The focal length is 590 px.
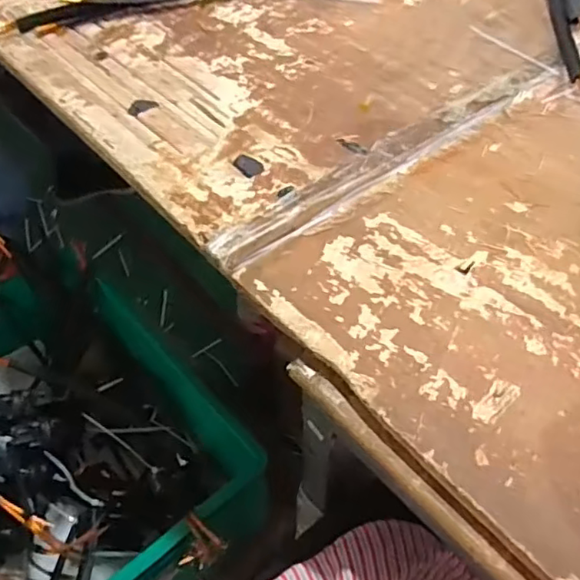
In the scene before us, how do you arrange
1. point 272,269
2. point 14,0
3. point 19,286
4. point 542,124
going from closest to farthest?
1. point 272,269
2. point 542,124
3. point 14,0
4. point 19,286

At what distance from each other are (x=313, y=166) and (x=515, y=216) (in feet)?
0.637

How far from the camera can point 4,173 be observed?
2.897 ft

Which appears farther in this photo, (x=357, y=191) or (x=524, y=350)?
(x=357, y=191)

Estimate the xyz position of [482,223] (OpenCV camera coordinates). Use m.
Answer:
(0.175, -0.059, 0.534)

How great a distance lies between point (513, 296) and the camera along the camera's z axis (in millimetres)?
477

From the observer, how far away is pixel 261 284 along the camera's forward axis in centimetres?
48.7

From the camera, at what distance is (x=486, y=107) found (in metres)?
0.639

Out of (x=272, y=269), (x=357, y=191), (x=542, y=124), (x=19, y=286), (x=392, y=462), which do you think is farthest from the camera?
(x=19, y=286)

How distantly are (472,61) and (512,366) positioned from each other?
1.381 feet

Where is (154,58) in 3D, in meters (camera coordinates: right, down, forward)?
(-0.159, -0.272, 0.705)

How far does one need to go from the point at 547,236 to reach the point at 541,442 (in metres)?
0.202

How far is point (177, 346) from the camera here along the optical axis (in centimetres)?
131.2

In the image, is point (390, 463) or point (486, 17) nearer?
point (390, 463)

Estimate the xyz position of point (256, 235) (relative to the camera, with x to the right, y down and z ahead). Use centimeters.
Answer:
(-2.9, -4.7, 51.5)

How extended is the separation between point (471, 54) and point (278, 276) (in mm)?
409

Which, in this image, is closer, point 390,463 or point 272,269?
point 390,463

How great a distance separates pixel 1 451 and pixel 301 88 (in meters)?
0.643

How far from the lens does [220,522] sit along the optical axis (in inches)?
34.52

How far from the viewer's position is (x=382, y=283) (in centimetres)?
48.8

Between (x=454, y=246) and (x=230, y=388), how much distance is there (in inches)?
33.11

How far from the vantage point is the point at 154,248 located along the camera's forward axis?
1395 millimetres

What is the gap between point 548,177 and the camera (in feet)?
1.879
